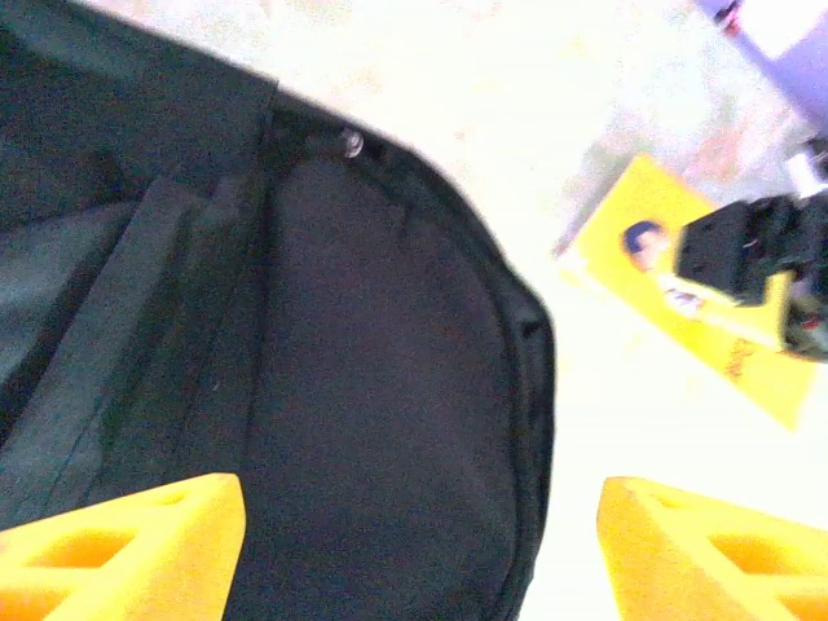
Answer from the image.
end effector tip to the yellow book at (628, 207) distance: 373 millimeters
